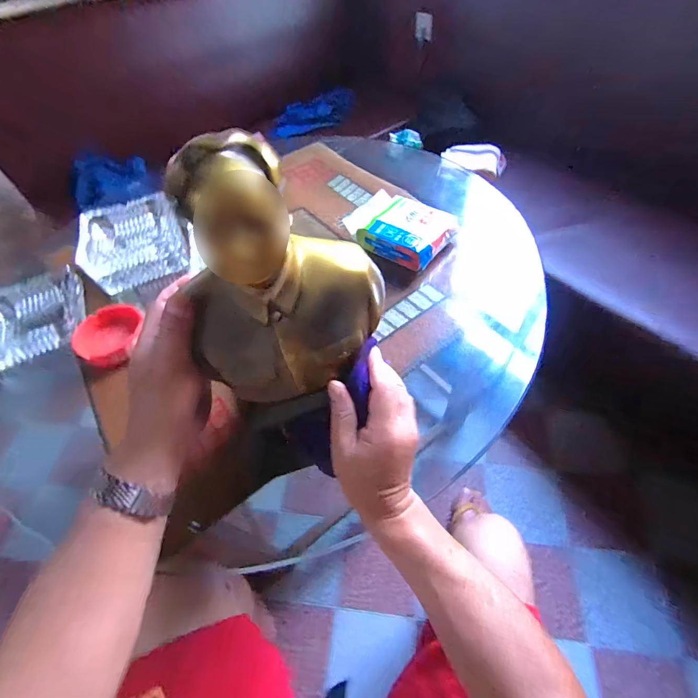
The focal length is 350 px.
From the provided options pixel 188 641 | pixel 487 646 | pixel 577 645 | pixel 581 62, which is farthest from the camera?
pixel 581 62

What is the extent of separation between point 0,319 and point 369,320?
66.1cm

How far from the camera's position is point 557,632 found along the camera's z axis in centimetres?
74.5

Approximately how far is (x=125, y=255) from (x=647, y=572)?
118.9 cm

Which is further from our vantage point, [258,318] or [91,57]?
[91,57]

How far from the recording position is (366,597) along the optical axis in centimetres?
84.5

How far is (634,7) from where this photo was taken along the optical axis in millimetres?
847

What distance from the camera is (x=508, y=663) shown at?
0.912 ft

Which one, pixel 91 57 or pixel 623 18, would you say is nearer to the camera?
pixel 623 18

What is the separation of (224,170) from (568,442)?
3.443 feet

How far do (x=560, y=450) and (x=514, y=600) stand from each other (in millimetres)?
793

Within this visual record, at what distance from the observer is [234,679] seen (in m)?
0.460

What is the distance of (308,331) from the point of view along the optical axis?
0.304 meters

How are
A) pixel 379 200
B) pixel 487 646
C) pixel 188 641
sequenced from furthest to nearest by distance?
1. pixel 379 200
2. pixel 188 641
3. pixel 487 646

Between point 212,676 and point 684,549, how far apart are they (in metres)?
0.869

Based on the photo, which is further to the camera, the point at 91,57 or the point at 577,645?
the point at 91,57

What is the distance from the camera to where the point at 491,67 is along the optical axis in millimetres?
1203

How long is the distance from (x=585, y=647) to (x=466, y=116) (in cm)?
164.0

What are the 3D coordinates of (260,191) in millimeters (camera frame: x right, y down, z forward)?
(-58, -105, 234)

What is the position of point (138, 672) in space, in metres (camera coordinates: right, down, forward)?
(-0.247, 0.380, 0.429)

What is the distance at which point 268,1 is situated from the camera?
138.4cm

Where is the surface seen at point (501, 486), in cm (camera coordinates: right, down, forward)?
(41.3, 36.8, 93.9)

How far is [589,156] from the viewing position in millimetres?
1027
